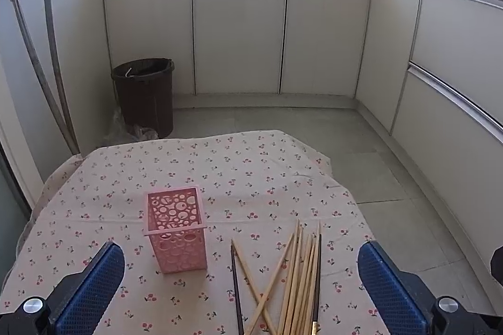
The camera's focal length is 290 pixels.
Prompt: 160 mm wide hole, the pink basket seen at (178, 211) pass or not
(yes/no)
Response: yes

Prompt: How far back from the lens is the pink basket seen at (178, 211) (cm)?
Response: 40.9

